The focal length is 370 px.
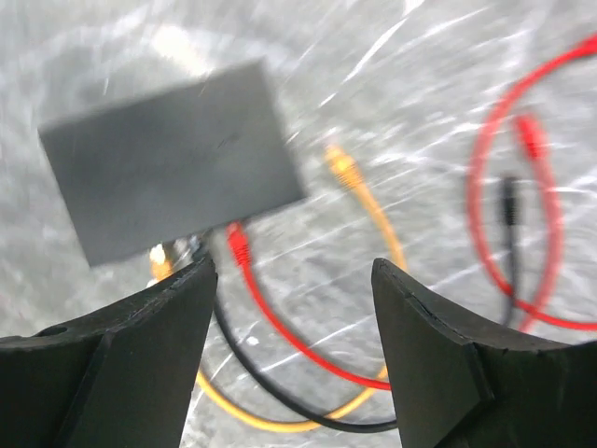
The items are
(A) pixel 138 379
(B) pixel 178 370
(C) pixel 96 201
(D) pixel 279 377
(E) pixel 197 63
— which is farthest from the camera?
(D) pixel 279 377

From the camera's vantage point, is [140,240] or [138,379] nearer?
[138,379]

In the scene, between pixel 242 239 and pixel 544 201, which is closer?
pixel 242 239

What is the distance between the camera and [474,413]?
61mm

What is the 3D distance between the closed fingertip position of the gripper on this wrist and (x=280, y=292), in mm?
143

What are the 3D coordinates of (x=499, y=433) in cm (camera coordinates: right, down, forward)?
(3.1, 3.3, 5.7)

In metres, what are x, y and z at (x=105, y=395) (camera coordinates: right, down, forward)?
(-0.038, 0.033, 0.069)

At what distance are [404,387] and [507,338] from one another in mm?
40

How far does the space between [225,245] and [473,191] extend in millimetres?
200

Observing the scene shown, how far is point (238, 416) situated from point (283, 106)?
24.4cm

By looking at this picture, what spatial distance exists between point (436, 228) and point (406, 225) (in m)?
0.03

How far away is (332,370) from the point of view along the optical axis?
0.29 meters

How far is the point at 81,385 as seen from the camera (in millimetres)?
62

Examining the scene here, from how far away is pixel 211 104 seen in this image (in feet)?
0.82

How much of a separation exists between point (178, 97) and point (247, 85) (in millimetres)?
47

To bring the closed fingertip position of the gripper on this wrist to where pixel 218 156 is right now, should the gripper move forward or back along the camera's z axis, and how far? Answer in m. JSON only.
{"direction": "forward", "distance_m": 0.103}

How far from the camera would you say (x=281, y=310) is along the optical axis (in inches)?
11.34

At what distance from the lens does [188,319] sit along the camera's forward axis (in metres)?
0.12

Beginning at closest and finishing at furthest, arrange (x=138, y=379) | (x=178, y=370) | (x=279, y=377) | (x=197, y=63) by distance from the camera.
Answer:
(x=138, y=379) → (x=178, y=370) → (x=197, y=63) → (x=279, y=377)

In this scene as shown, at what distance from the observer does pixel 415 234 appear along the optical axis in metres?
0.29

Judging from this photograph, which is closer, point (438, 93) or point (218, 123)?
point (218, 123)

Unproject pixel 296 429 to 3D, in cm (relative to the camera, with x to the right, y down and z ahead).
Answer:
(-0.7, 16.7, 29.3)

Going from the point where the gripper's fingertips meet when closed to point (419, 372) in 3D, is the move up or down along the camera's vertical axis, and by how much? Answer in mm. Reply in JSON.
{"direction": "down", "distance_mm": 18}

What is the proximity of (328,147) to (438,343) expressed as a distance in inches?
8.76

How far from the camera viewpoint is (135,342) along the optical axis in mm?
81

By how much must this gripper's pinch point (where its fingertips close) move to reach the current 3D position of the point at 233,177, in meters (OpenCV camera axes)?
(-0.044, -0.049, 0.104)

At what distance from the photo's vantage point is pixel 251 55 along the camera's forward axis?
0.893 feet
